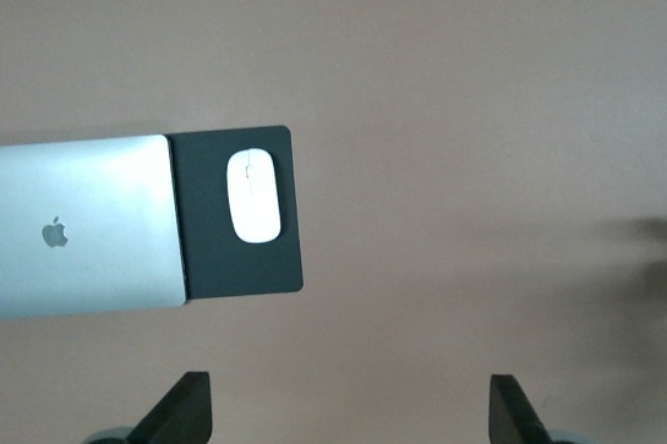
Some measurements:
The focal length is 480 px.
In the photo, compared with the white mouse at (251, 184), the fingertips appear lower.
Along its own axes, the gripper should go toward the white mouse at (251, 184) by 14.6 centimeters left and 6.9 centimeters up.
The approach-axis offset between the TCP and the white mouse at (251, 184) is 41.8 centimeters.
